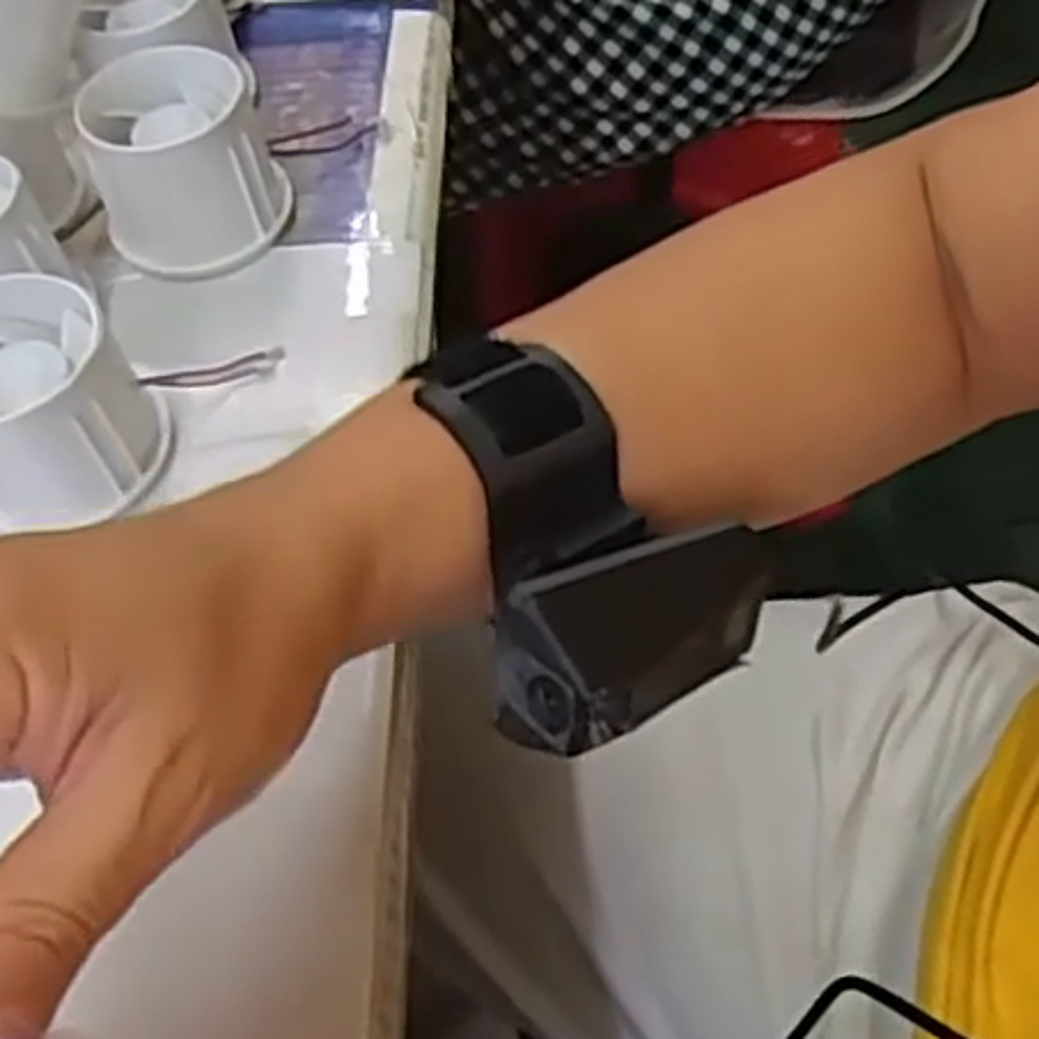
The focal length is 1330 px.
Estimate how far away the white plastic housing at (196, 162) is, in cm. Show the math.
Edges: (146, 47), (222, 274)
Actual size ≈ 7.6 cm
Apparent size = √((222 - 146)² + (274 - 47)²) = 239 px
Distance = focal length × actual size / apparent size = 1330 × 7.6 / 239 = 42.3 cm
